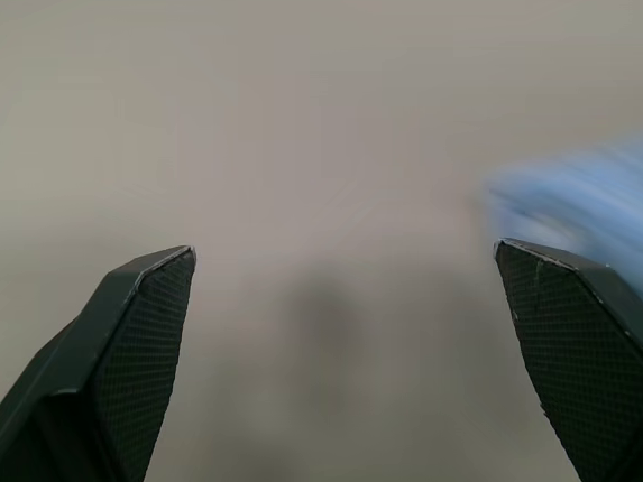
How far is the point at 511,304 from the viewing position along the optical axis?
0.322 ft

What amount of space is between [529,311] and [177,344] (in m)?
0.071

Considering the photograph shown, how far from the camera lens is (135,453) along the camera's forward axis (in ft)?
0.223

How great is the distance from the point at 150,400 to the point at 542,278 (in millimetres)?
73

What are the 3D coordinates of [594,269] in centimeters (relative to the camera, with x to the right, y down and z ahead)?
(4.5, 0.5, 7.5)

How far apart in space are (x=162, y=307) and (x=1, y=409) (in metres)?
0.029

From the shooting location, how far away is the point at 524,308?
9.0cm

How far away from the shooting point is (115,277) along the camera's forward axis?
0.236 feet

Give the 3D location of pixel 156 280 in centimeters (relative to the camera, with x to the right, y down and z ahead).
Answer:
(-2.9, 0.7, 7.7)

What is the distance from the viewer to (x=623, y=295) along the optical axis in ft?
0.228

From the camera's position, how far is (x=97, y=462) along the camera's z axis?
0.202ft

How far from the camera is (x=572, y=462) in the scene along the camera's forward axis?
74 mm

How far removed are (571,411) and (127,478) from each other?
72 mm

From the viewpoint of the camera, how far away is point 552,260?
0.261 feet

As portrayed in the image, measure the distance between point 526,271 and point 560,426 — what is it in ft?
0.092

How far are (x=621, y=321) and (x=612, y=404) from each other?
12 millimetres

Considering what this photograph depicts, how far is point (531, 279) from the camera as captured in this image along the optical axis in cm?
8.7

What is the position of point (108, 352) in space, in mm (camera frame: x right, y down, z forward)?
(-30, 16, 60)
